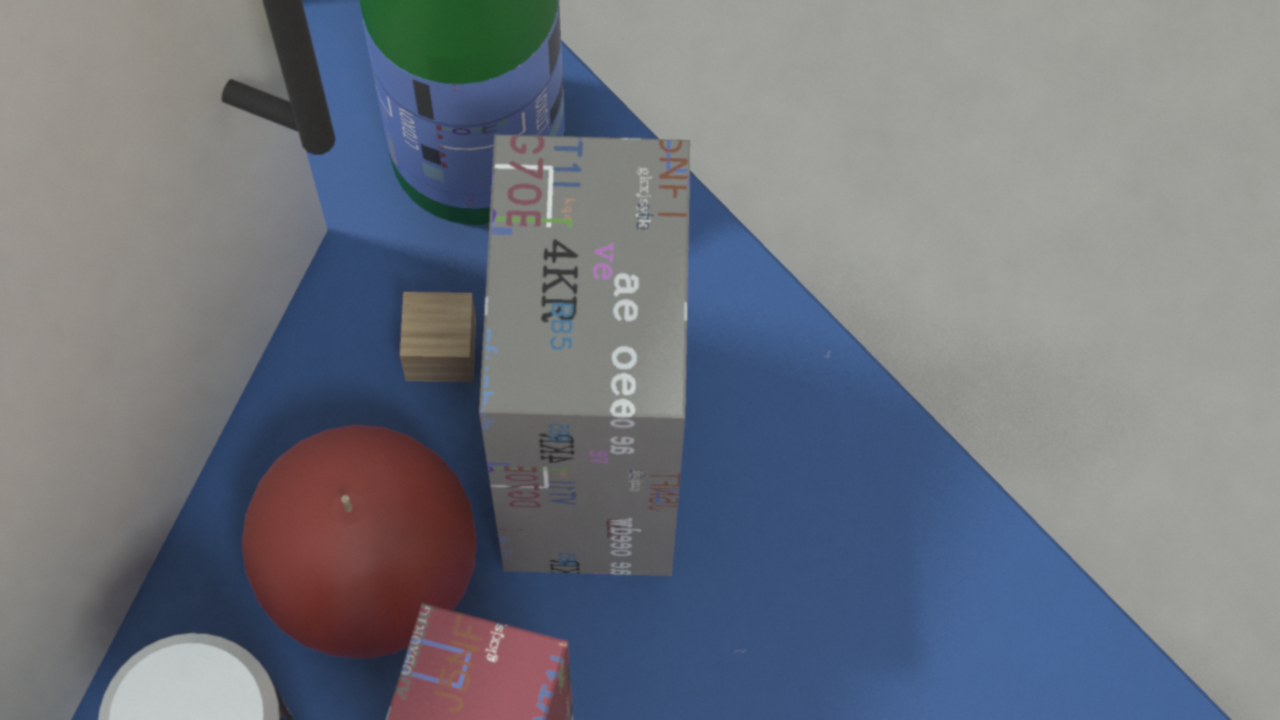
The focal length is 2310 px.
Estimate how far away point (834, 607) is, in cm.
82.9
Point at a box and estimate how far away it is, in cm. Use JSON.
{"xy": [586, 351], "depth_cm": 68.6}
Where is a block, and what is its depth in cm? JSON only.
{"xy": [438, 336], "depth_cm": 83.9}
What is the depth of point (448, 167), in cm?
83.9
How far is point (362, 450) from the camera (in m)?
0.78
